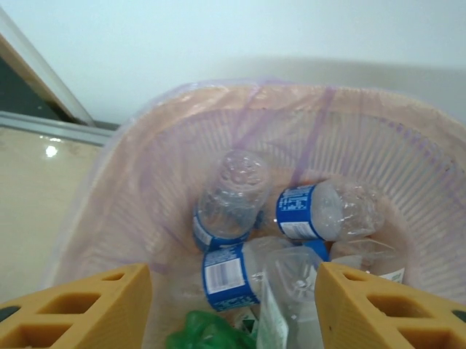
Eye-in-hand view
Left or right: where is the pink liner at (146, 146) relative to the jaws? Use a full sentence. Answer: Aligning the TCP with the pink liner at (146, 146) requires a shift to the left.
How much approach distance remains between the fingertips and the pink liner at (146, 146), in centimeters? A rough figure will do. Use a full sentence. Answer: The approach depth from the fingertips to the pink liner at (146, 146) is about 14cm.
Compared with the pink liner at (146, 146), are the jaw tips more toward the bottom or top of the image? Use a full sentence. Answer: The jaw tips are closer to the bottom edge than the pink liner at (146, 146).
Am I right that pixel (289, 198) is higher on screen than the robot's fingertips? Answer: Yes.
